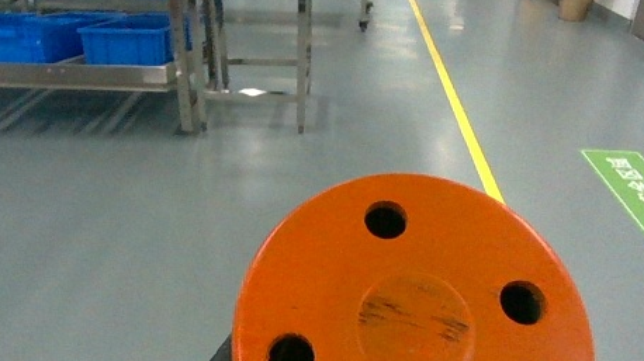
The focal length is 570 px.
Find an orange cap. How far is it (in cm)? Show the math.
Position in the image: (414, 344)
Endpoints: (234, 353), (592, 353)
Apparent size = 592 - 234 = 358 px
Physical size ≈ 4.5 cm
Depth = focal length × physical size / apparent size = 570 × 4.5 / 358 = 7.2 cm
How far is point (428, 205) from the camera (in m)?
0.070
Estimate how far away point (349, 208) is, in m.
0.071
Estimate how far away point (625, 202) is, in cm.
217.7
